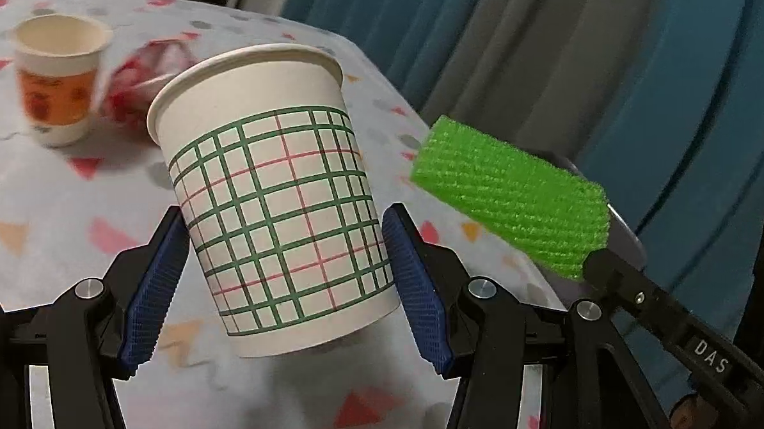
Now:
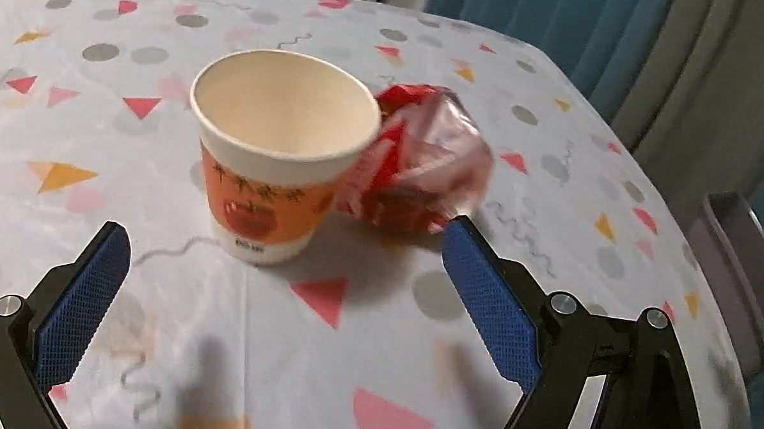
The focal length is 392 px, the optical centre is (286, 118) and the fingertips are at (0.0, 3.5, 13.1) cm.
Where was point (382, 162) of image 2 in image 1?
[126, 83]
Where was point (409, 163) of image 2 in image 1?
[141, 82]
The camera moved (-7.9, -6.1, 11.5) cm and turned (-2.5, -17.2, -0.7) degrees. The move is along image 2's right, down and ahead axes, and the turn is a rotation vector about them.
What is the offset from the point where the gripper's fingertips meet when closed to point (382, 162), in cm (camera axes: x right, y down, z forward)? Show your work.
Match in image 1: (126, 83)
Lens distortion: too large to triangulate
Depth: about 18.0 cm
Right of the camera = (x - centre x) * depth / focal length = (382 - 286) * 18.0 / 392 = 4.4 cm
Down from the camera = (y - centre y) * depth / focal length = (162 - 118) * 18.0 / 392 = 2.0 cm
Offset = (right, down, depth) - fingertips = (4.4, 2.0, 18.0) - (0.0, 3.5, 13.1) = (4.4, -1.5, 4.9) cm
If I closed now, would that point be between the fingertips? no
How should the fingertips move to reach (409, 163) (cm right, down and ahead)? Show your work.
Match in image 1: (141, 82)
Lens distortion: too large to triangulate
Depth: about 17.7 cm
Right of the camera: about 5.8 cm
Down from the camera: about 2.1 cm
Offset = (right, down, depth) - fingertips = (5.8, 2.1, 17.7) - (0.0, 3.5, 13.1) = (5.8, -1.4, 4.6) cm
If I closed now, would that point be between the fingertips? no
